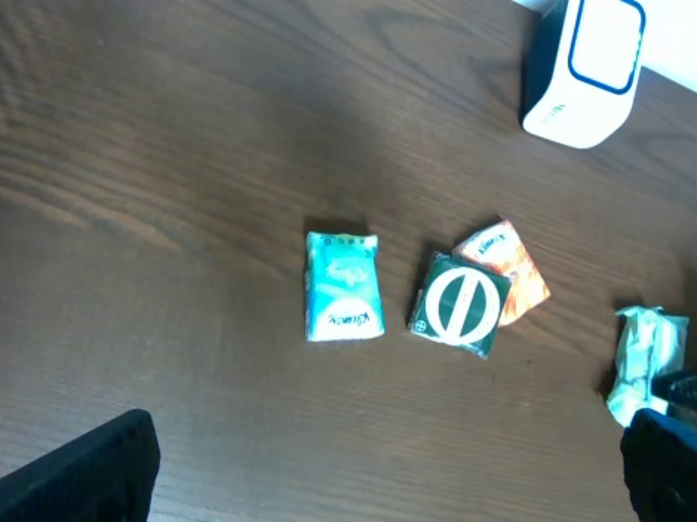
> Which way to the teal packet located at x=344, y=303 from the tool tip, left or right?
left
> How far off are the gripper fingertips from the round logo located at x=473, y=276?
0.274 meters
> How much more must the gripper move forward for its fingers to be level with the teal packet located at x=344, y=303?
0.215 meters
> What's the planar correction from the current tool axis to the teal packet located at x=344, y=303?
left: 0.029 meters / down: 0.095 meters
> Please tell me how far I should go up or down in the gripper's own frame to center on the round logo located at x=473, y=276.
down: 0.092 meters
